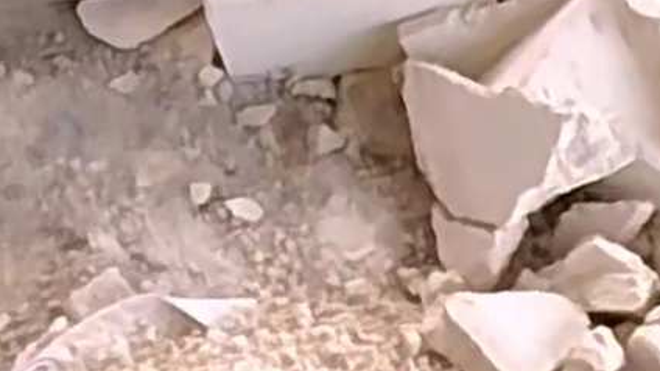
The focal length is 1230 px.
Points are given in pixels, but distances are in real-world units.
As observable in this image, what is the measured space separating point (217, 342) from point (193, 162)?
6.70 inches

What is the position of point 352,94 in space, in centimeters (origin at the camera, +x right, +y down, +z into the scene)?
(1.6, -6.6, 89.5)

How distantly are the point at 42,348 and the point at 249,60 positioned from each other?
25.1 cm

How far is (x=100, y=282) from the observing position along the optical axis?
2.559 ft

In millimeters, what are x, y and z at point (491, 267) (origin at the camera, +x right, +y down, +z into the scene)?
(100, 51, 773)

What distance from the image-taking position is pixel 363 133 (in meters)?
0.874

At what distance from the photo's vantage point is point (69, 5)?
941 mm

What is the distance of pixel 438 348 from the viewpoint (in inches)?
28.69

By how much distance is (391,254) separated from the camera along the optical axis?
2.671ft

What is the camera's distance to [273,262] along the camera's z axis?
0.801 meters

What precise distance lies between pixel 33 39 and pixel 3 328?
254 mm

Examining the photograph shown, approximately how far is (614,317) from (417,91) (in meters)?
0.196

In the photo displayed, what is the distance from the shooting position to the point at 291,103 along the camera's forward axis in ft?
2.953

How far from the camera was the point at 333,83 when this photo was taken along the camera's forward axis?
35.72 inches

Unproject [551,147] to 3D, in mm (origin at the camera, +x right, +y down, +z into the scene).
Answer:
(133, -23, 753)

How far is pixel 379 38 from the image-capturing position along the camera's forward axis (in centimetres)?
90.6

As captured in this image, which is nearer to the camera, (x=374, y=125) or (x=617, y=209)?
(x=617, y=209)

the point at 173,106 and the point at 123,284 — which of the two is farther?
the point at 173,106

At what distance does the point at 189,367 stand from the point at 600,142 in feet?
0.925

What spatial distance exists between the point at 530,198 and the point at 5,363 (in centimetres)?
34.8

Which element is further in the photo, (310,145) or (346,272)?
(310,145)
